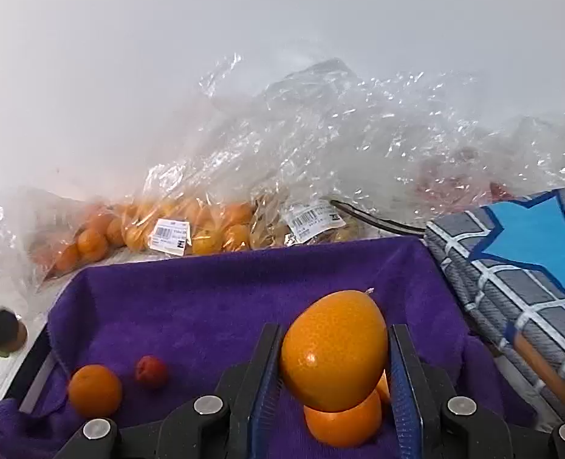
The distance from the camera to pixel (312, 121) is 16.0 inches.
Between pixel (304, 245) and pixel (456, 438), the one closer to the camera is pixel (456, 438).
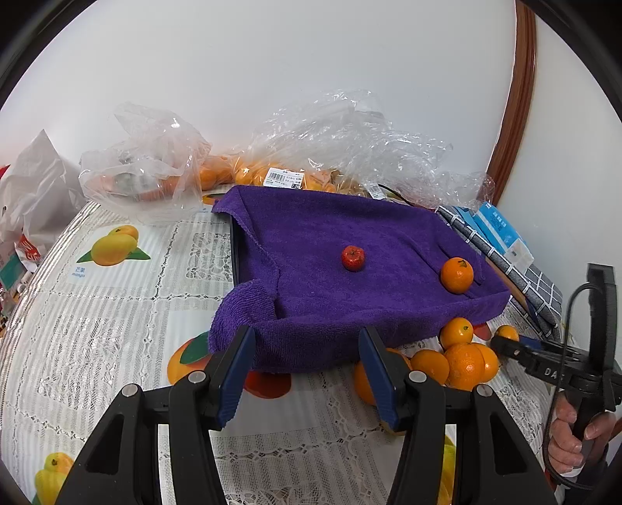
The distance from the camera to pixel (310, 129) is 15.1 inches.
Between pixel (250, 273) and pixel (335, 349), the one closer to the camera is pixel (335, 349).
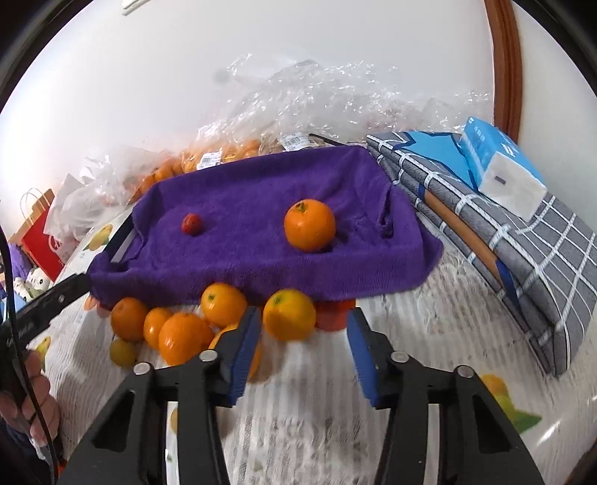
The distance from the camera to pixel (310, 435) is 3.9 inches.
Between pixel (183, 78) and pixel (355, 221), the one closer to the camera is pixel (355, 221).
